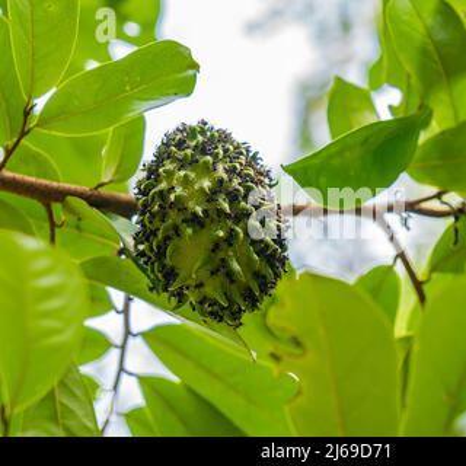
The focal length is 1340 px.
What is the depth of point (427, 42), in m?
0.75
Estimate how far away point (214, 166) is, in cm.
70.2
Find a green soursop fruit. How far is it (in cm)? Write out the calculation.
Location: (210, 223)
Endpoints: (187, 125), (233, 325)
Size in the image = sqrt((233 - 187)^2 + (325 - 125)^2) = 205 px
Physical size ≈ 10.5 cm
Depth = focal length * physical size / size in the image = 1340 * 10.5 / 205 = 68.6 cm
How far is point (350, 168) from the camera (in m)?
0.69
